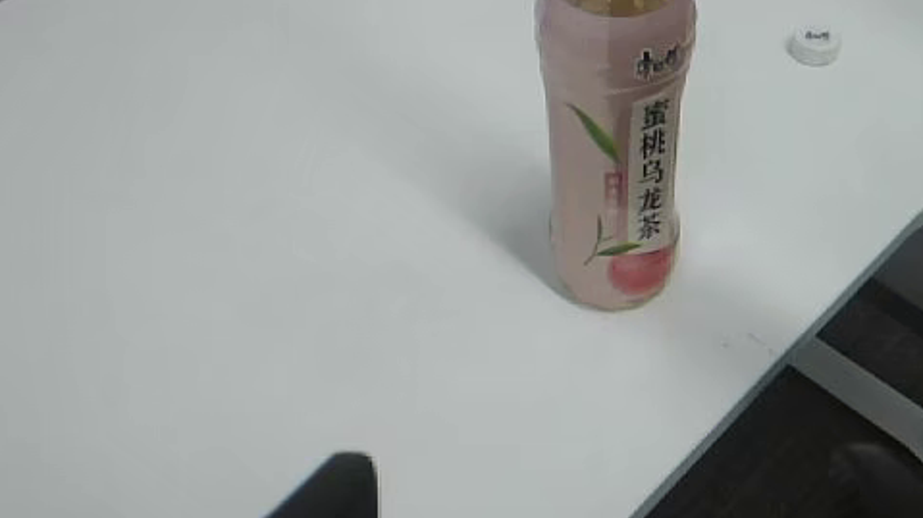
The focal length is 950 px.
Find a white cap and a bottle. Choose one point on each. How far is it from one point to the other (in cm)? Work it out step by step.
White cap: at (816, 45), depth ≈ 51.5 cm
Bottle: at (613, 10), depth ≈ 30.0 cm
Gap across the image ≈ 12.1 cm
Depth gap = 51.5 − 30.0 = 21.5 cm
Total distance = √(gap across the image² + depth gap²) = √(12.1² + 21.5²) = 24.7 cm
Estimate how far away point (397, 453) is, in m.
0.368
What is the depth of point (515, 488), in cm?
35.7
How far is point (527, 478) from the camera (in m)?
0.360
